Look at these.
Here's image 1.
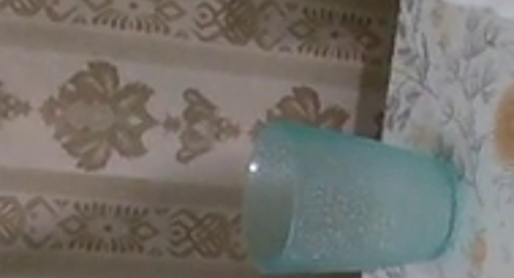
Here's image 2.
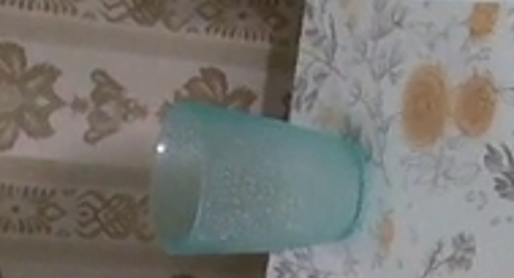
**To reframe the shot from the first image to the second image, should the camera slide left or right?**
right

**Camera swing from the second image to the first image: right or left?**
left

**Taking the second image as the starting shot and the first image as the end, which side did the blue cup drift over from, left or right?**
left

